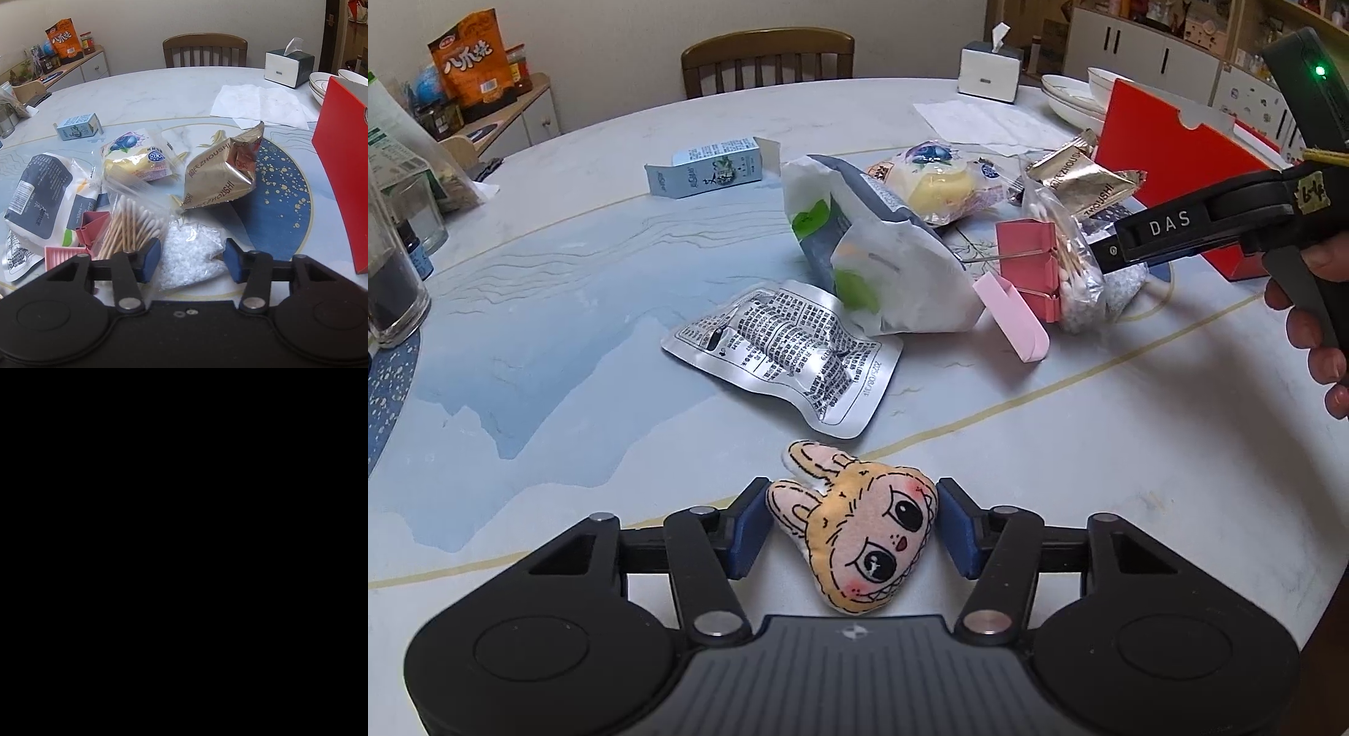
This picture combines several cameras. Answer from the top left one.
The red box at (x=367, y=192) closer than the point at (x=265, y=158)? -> Yep
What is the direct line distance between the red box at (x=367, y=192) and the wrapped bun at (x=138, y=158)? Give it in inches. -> Between the red box at (x=367, y=192) and the wrapped bun at (x=138, y=158), the distance is 8.9 in.
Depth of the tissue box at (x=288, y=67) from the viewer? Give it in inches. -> From the viewpoint of this photo, the tissue box at (x=288, y=67) is 15.0 in away.
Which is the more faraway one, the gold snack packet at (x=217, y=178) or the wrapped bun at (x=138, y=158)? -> Looking at the gold snack packet at (x=217, y=178) and the wrapped bun at (x=138, y=158), the one further back is the wrapped bun.
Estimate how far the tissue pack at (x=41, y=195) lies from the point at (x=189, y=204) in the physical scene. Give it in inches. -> The distance of the point at (x=189, y=204) from the tissue pack at (x=41, y=195) is about 5.7 in.
